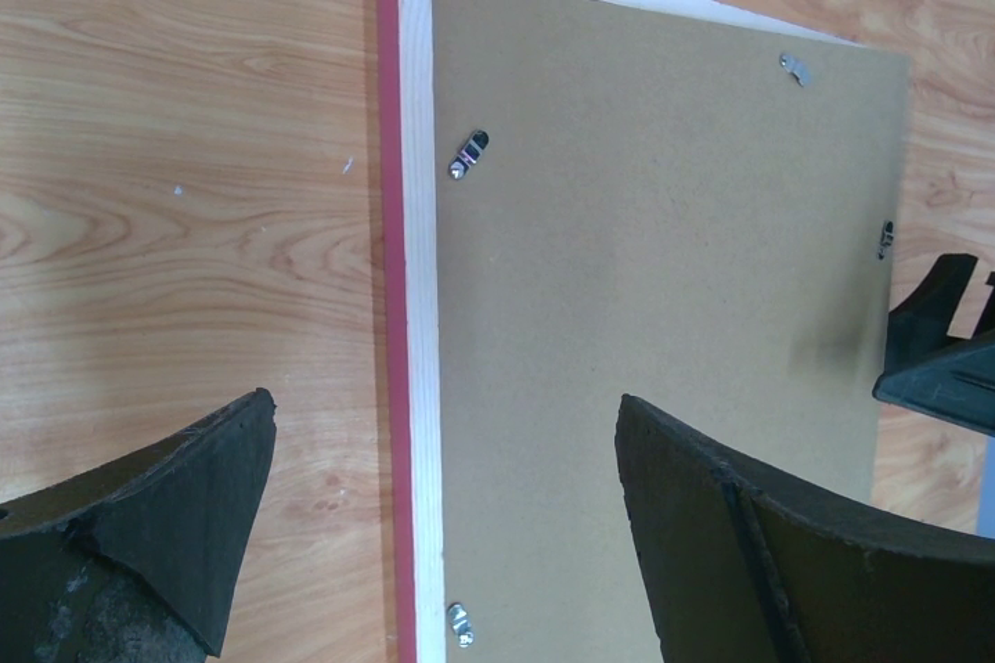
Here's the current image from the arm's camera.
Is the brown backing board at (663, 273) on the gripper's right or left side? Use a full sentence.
Aligning the TCP with the brown backing board at (663, 273) requires a shift to the right.
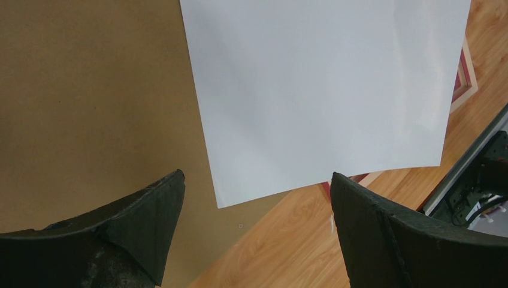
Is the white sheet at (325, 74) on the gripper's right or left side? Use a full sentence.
Aligning the TCP with the white sheet at (325, 74) requires a shift to the right.
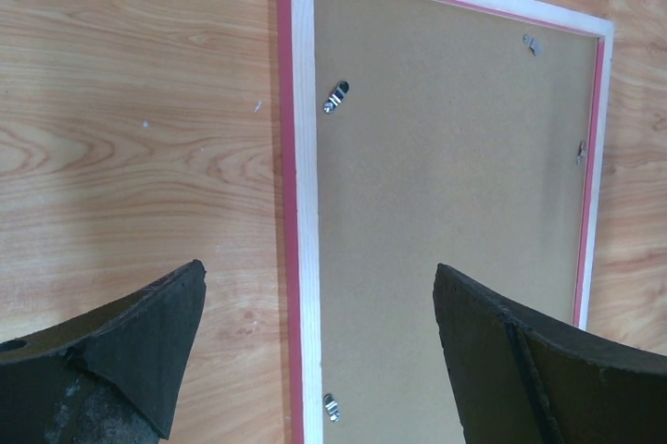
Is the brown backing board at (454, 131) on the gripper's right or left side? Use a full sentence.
Aligning the TCP with the brown backing board at (454, 131) requires a shift to the right.
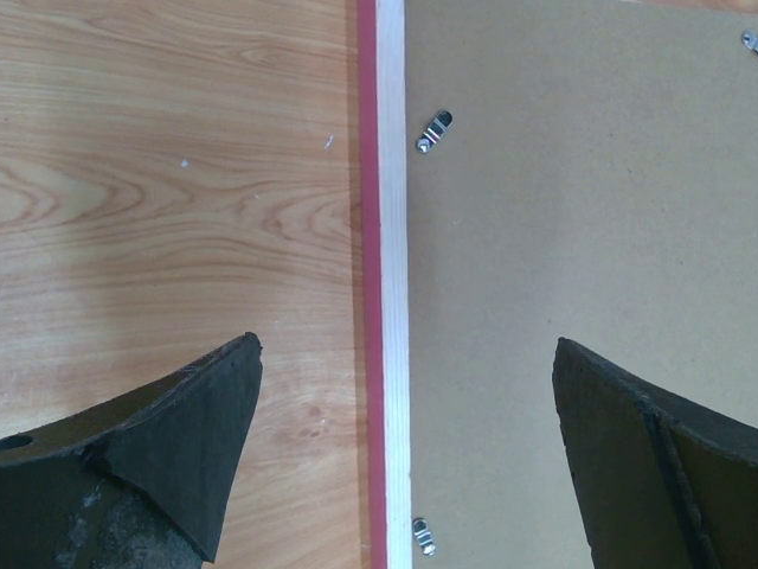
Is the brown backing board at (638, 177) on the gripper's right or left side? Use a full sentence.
Aligning the TCP with the brown backing board at (638, 177) requires a shift to the right.
